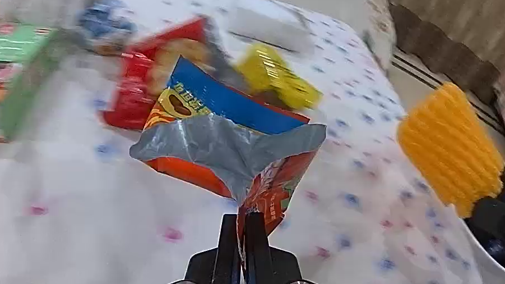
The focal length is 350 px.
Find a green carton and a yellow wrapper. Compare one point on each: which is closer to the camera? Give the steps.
Green carton: at (3, 82), depth ≈ 16.2 cm
Yellow wrapper: at (278, 76), depth ≈ 21.5 cm
Compare the depths: 16.2 < 21.5
Answer: green carton
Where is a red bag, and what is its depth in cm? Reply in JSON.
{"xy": [149, 82], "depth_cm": 19.9}
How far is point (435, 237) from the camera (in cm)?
21.3
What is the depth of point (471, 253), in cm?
21.2
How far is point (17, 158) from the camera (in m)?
0.165
